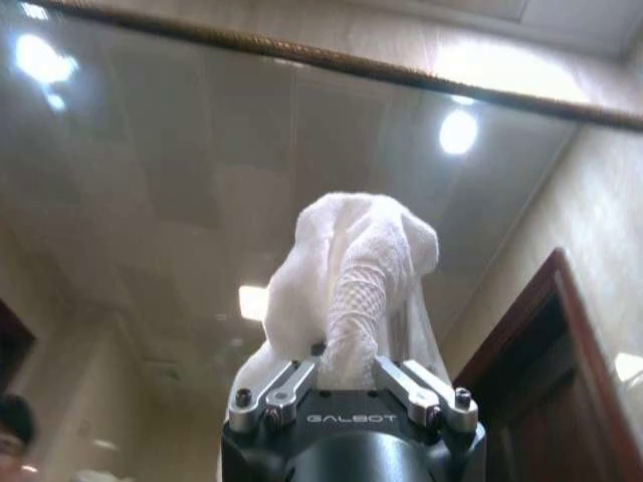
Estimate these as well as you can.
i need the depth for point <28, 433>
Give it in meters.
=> Approx. 1.120 m.
